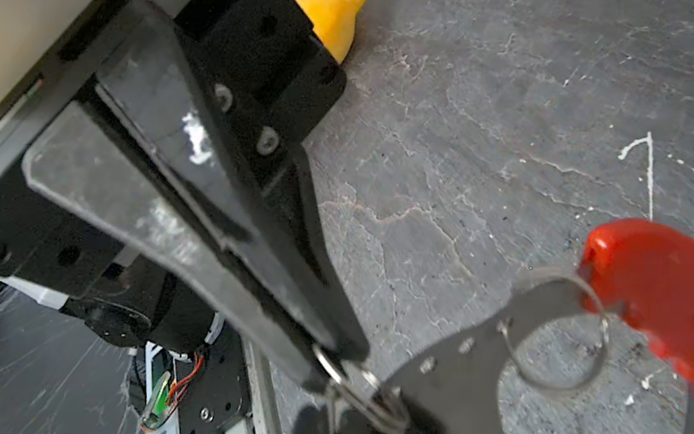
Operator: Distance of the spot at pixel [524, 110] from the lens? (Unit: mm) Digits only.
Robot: 449
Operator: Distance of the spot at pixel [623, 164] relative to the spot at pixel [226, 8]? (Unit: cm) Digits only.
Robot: 31.9
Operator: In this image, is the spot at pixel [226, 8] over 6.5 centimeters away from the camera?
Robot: yes
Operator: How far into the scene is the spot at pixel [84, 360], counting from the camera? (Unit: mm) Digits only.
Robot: 652
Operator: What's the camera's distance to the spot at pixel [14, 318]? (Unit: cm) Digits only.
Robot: 78.7
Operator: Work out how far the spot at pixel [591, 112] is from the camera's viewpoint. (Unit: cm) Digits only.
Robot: 41.6
